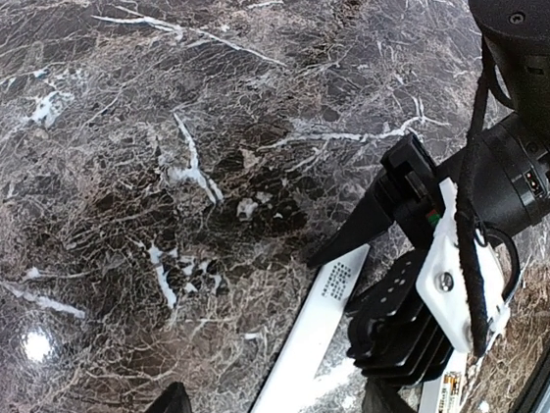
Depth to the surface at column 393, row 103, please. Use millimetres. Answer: Roughly 305 millimetres.
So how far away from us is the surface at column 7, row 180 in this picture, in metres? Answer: 0.169 metres or so.
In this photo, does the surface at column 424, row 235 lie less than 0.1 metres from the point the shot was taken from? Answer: nope
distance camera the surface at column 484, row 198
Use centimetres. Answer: Roughly 14.3 centimetres.
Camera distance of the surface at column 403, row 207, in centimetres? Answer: Its depth is about 15.9 centimetres.
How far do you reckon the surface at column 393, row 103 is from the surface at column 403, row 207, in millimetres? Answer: ~184 millimetres
